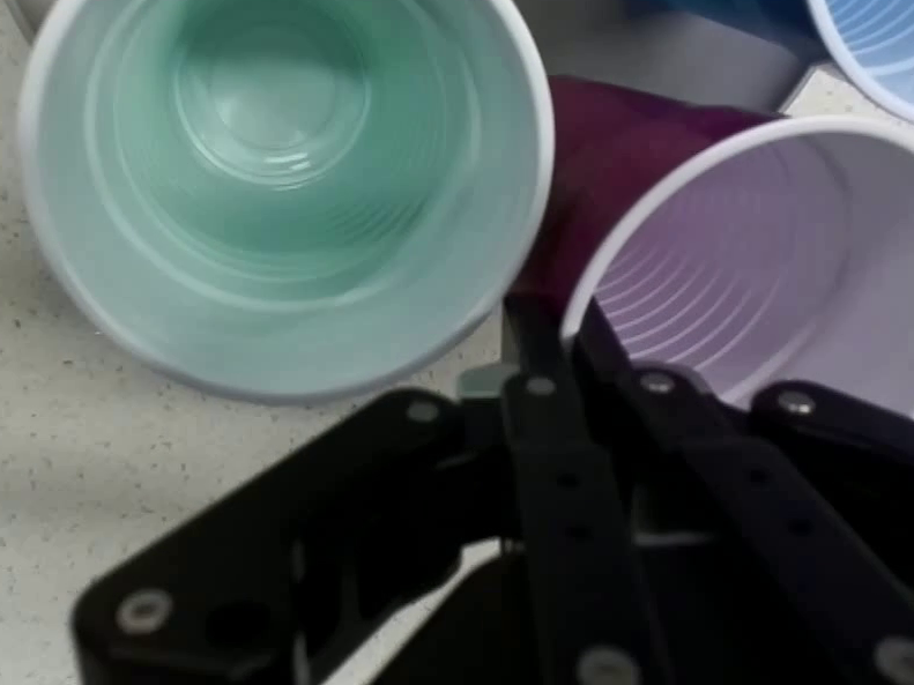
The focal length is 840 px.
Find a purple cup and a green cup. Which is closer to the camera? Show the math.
Purple cup: at (876, 251), depth ~ 18.4 cm
Green cup: at (281, 86), depth ~ 25.7 cm
Compare the depths: 18.4 < 25.7
Answer: purple cup
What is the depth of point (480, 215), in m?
0.17
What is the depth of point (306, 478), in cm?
10.5
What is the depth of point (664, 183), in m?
0.15
